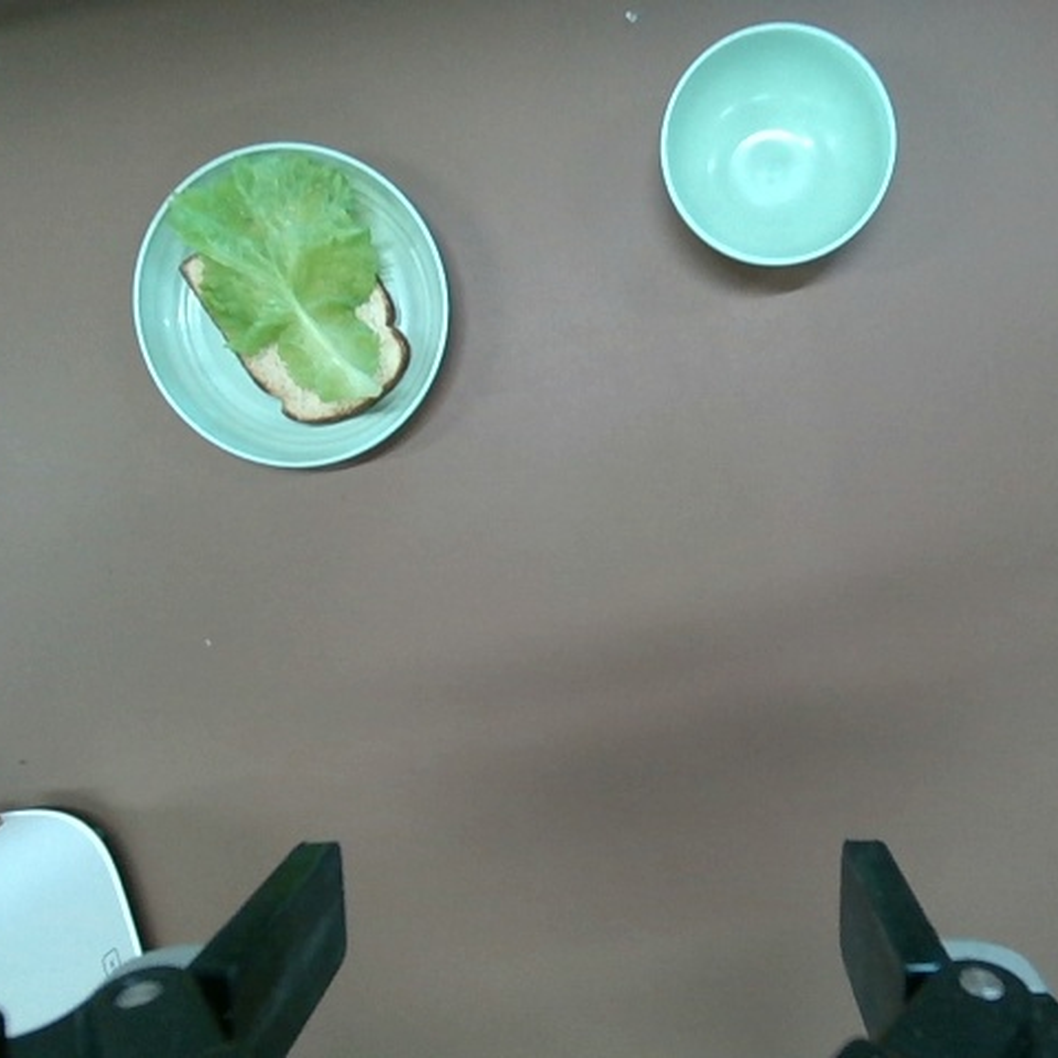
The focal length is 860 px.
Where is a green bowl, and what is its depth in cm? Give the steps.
Pixel: (781, 122)
Opposite edges: (662, 144), (895, 144)
Apparent size = 895 - 662 = 233 px
True size ≈ 13.4 cm
Depth = focal length · true size / apparent size = 860 · 13.4 / 233 = 49.5 cm
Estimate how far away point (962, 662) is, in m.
0.57
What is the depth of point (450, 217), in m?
0.55
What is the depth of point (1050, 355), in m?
0.55
